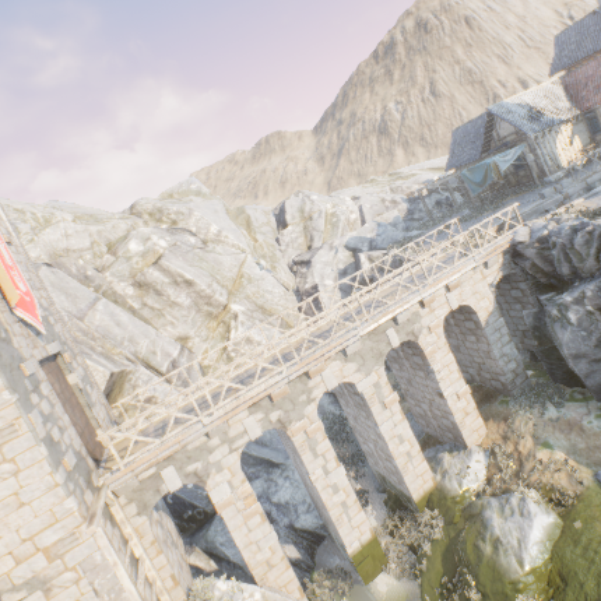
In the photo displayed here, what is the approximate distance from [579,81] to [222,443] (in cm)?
3299

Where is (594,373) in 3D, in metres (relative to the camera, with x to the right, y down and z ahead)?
(11.14, 2.72, 16.23)

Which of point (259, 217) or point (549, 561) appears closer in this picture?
point (549, 561)

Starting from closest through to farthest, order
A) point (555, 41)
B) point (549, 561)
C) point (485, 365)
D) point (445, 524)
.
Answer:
point (549, 561) < point (445, 524) < point (485, 365) < point (555, 41)

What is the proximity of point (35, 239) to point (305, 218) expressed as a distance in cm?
2021

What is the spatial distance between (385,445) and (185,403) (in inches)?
310

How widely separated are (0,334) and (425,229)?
92.4 feet

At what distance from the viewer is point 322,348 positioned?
16.3 meters

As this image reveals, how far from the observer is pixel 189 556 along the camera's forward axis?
18.0m

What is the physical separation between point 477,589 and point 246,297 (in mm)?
23139

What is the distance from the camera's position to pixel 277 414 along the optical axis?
16021mm

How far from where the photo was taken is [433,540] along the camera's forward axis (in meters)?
16.3

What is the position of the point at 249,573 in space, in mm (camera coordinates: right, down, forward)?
(-1710, 9815, 17886)

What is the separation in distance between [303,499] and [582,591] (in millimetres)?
12001

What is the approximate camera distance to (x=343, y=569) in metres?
18.1

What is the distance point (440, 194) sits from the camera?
132 feet

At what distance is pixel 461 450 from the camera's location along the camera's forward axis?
61.0ft

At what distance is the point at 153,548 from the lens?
15.0 m

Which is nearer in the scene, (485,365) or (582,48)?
(485,365)

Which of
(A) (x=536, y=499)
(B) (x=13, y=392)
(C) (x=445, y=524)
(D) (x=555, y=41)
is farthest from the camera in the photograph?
(D) (x=555, y=41)

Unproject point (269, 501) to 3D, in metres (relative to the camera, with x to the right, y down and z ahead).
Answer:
(-1.22, 8.64, 21.05)

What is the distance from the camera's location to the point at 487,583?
13.4 meters

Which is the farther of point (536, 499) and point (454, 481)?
point (454, 481)
